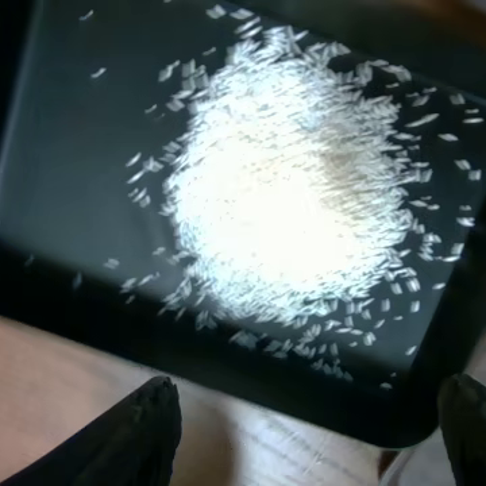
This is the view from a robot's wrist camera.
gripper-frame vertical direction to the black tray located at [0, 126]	up
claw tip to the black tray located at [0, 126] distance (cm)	22.4
